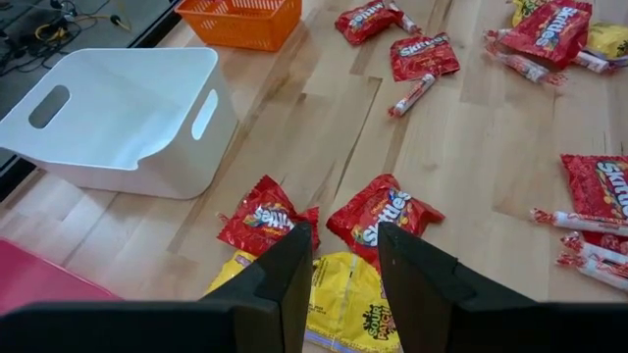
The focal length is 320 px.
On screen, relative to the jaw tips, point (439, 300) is lower.
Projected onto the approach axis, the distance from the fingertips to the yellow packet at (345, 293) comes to 9.6 cm.
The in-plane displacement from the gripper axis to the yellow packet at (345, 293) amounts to 1.1 cm right and 10.4 cm down.
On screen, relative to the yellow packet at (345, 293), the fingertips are higher.
